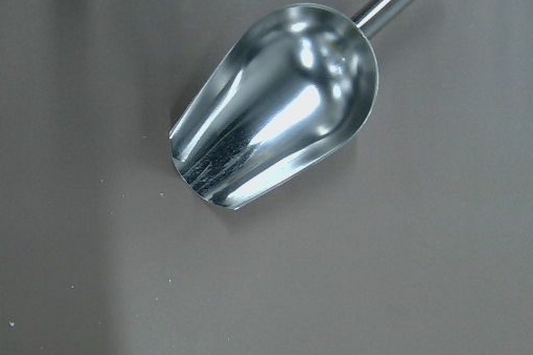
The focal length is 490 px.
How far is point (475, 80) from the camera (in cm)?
35.7
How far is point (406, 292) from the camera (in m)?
0.363
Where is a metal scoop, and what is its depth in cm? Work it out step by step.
Pixel: (290, 94)
Edges: (251, 27), (366, 119)
Span in pixels = √((366 - 251)² + (119 - 27)²) = 147 px
Real span ≈ 9.5 cm
Depth = focal length × real span / span in pixels = 490 × 9.5 / 147 = 31.7 cm
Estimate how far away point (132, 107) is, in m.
0.348
